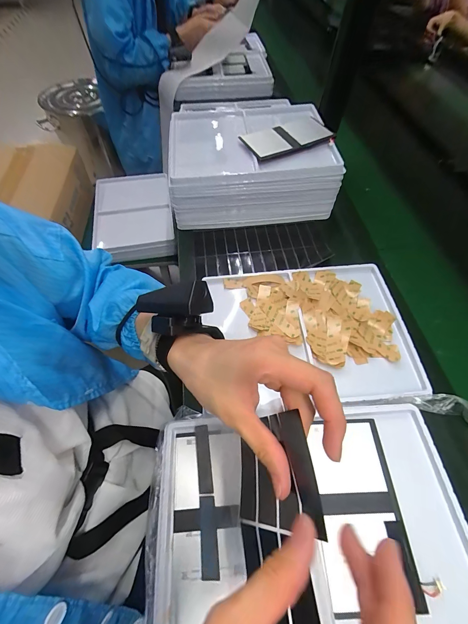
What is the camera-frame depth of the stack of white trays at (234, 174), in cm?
61.8
